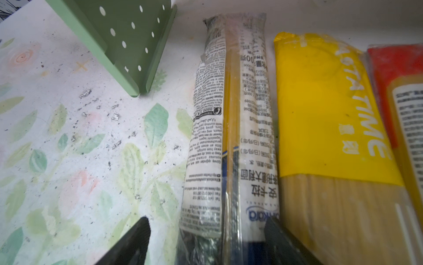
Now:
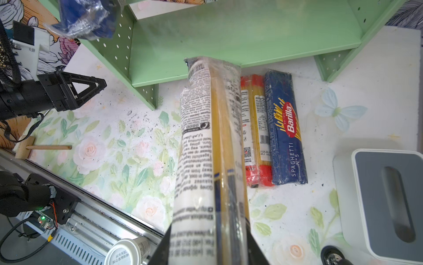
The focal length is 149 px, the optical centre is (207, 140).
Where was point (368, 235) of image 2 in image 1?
out of view
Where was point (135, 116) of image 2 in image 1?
[95, 102]
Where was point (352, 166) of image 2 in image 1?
out of view
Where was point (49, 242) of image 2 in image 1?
out of view
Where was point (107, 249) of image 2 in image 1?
out of view
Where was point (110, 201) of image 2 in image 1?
out of view
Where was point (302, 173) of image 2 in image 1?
out of view
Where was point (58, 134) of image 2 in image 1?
out of view
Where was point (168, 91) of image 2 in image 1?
[182, 64]
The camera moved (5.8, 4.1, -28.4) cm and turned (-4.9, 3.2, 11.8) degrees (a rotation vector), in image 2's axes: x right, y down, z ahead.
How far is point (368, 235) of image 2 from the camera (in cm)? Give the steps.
Match in image 1: out of view, so can't triangulate
Depth ≈ 25.7 cm
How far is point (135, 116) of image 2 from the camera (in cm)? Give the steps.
Match in image 1: (95, 102)
Lens distortion: small
With the camera's turn undone = (95, 102) rotated by (4.9, -3.2, -11.8) degrees = (72, 113)
Parallax in x = 72 − 135 = -63 px
Pixels from centre = 72 − 207 = -135 px
Depth = (focal length × move right − pixels from centre × move ahead) ÷ parallax = (149 × 5.8 − (-135) × (-28.4)) ÷ (-63) = (864.2 − 3834) ÷ (-63) = -2969.8 ÷ (-63) = 47.1 cm
